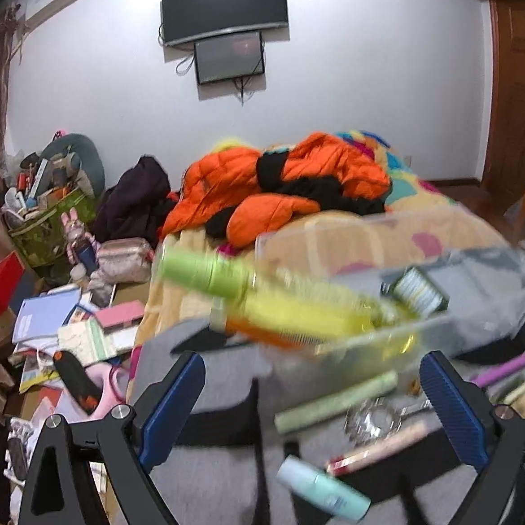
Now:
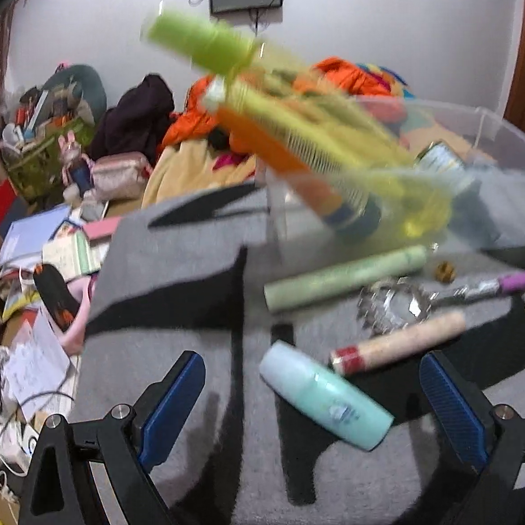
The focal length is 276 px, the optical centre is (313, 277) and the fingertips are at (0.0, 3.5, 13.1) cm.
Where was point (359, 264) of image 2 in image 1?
[344, 395]
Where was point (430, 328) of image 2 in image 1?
[397, 439]
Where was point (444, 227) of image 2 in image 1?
[414, 347]
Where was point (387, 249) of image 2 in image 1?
[366, 376]
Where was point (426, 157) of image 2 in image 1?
[399, 286]
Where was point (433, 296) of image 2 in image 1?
[403, 411]
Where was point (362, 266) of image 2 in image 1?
[346, 397]
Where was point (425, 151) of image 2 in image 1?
[398, 280]
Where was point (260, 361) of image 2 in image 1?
[277, 470]
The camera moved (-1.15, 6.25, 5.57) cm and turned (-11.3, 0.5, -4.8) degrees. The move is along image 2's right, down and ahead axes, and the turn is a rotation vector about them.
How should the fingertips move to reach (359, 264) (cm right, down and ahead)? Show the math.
Match in image 1: (344, 395)
Lens distortion: too large to triangulate
Depth ≈ 16.9 cm
Right of the camera = (x - centre x) · depth / focal length = (359 - 313) · 16.9 / 276 = 2.8 cm
Down from the camera = (y - centre y) · depth / focal length = (264 - 277) · 16.9 / 276 = -0.8 cm
From the fingertips = (right, down, depth) - fingertips = (2.8, -0.8, 16.9) - (0.0, 3.5, 13.1) = (2.8, -4.3, 3.8) cm
Would the fingertips close on that exact spot? no
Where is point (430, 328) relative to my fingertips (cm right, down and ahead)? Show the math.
Match in image 1: (397, 439)
Lens distortion: too large to triangulate
Depth ≈ 14.1 cm
Right of the camera ≈ 6.5 cm
Down from the camera ≈ 2.8 cm
From the fingertips = (right, down, depth) - fingertips = (6.5, 2.8, 14.1) - (0.0, 3.5, 13.1) = (6.5, -0.7, 1.0) cm
Would the fingertips close on that exact spot? no
